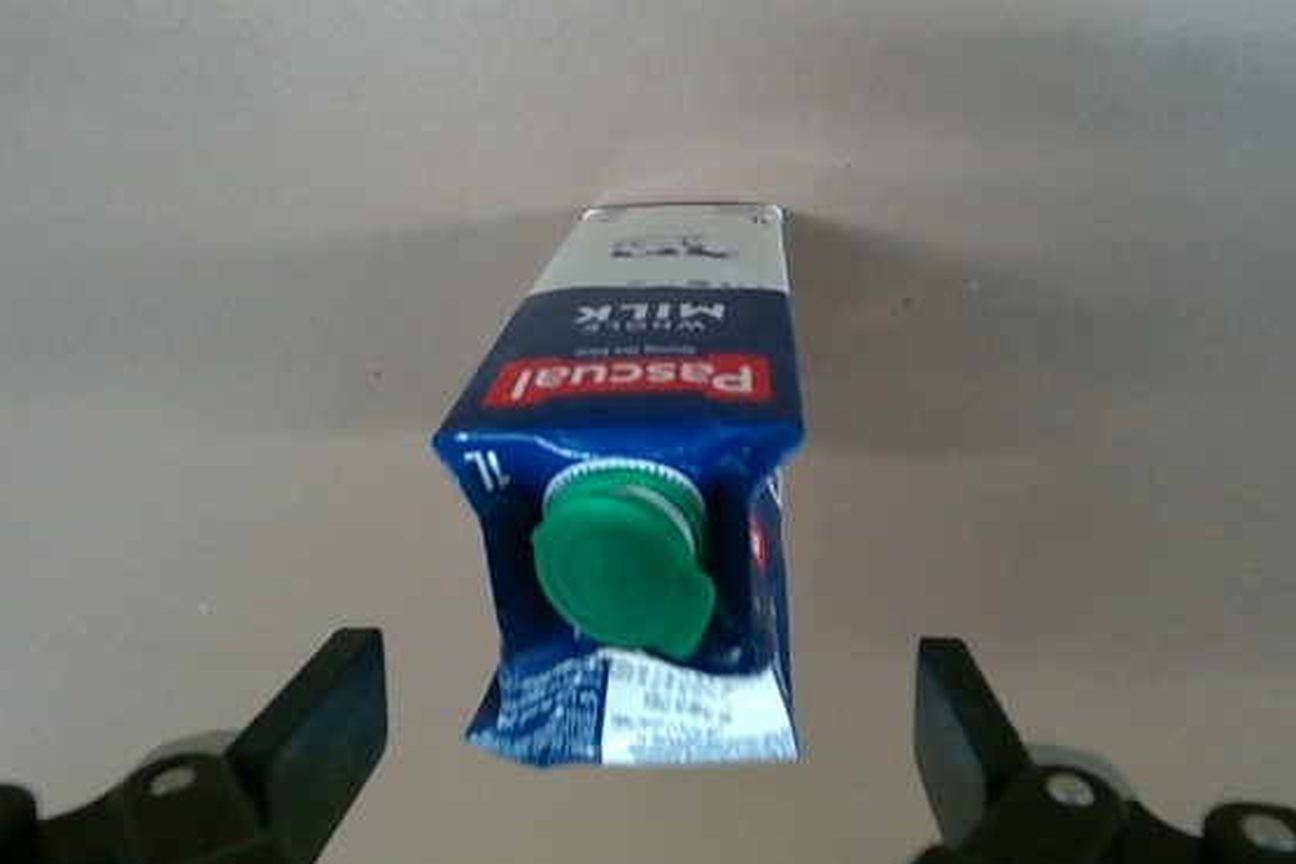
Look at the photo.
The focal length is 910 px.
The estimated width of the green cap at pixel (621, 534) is 30 mm.
